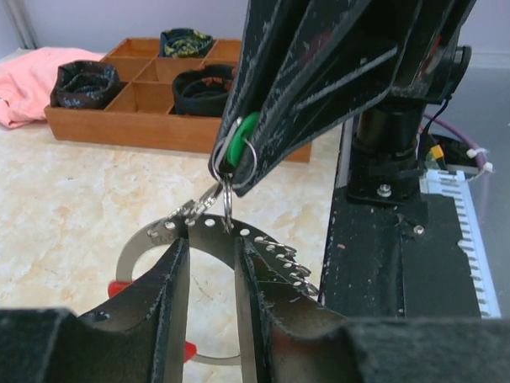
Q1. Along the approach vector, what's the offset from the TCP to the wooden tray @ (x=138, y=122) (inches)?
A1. about 11.2 inches

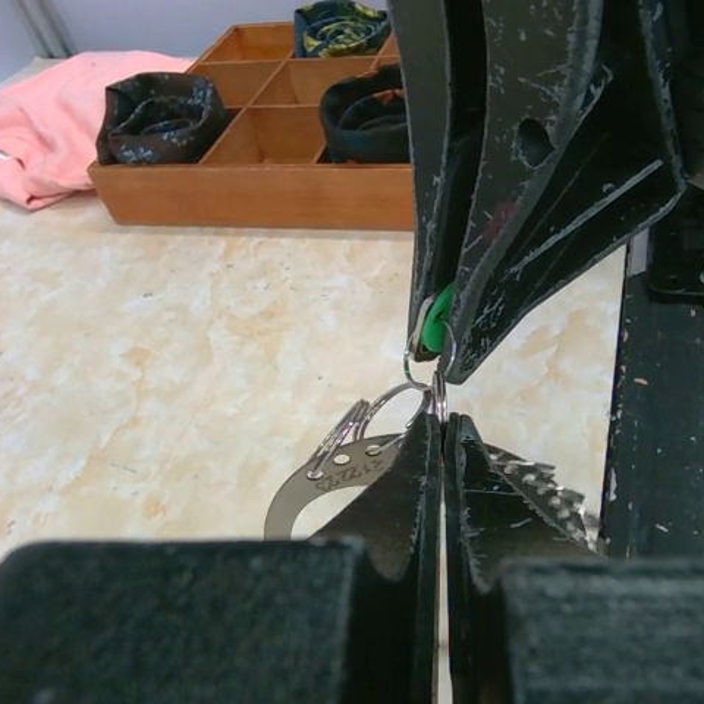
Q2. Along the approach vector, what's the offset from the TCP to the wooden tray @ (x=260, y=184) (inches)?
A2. about 11.1 inches

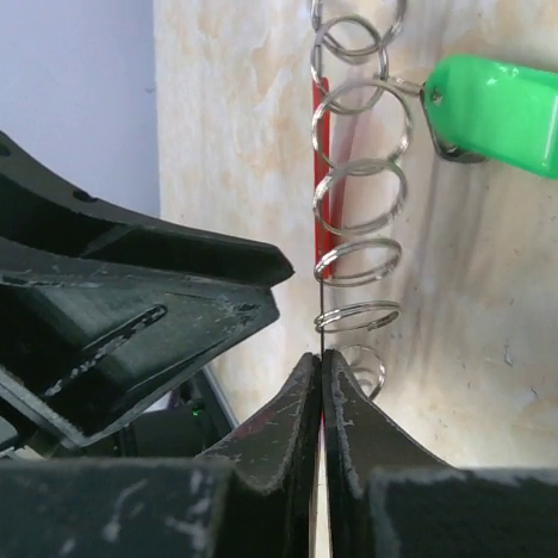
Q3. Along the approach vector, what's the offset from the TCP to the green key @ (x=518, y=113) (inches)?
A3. about 1.0 inches

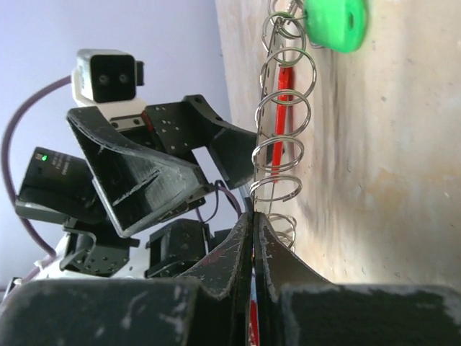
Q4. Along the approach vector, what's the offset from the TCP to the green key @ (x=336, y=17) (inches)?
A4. about 1.5 inches

